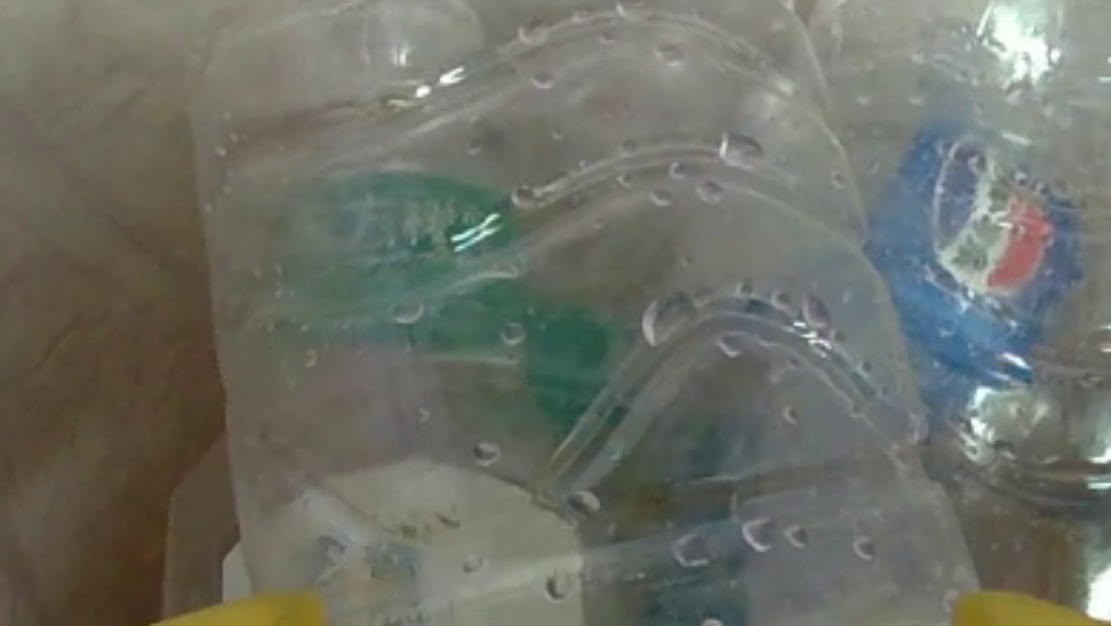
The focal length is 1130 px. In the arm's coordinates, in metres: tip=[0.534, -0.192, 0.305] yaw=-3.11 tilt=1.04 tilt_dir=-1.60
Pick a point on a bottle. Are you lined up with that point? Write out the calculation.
Bottle: pixel (1101, 50)
Where the gripper would land if lowered straight down: (630, 597)
Gap right in the picture ≈ 0.079 m
Gap up in the picture ≈ 0.097 m
Picture right, in the arm's axes = (cos(yaw), sin(yaw)) = (cos(-3.11), sin(-3.11)) = (-1.000, -0.032)
Picture up, in the arm's axes = (-sin(yaw), cos(yaw)) = (0.032, -1.000)
Move = gap right × picture right + gap up × picture up = 0.079 × (-1.000, -0.032) + 0.097 × (0.032, -1.000) = (-0.076, -0.100) m
New position = tip + move = (0.534, -0.192) + (-0.076, -0.100) = (0.458, -0.292) m
Length of the move = √((-0.076)² + (-0.100)²) = 0.126 m
Lined up (within 0.02 m)? 0.126 ≥ 0.02, so no
